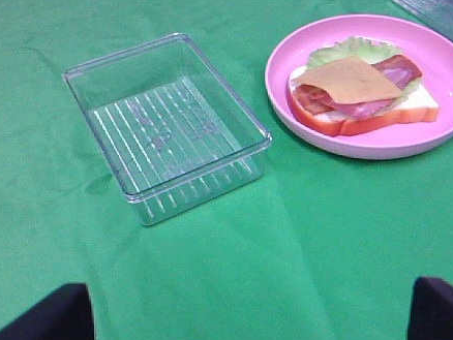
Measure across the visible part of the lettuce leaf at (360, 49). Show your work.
Real size ≈ 9.2 cm
Edge pixels: (310, 54), (396, 47)
Size in the image = √((396 − 310)² + (54 − 47)²) = 86 px
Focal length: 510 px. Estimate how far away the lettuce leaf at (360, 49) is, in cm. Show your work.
Distance = focal length × real size ÷ size in the image = 510 × 9.2 ÷ 86 = 54.6 cm
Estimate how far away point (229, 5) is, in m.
0.665
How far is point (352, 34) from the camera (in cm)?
58.0
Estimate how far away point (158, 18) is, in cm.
65.3
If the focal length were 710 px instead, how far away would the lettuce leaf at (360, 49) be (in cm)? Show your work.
Distance = focal length × real size ÷ size in the image = 710 × 9.2 ÷ 86 = 76.0 cm
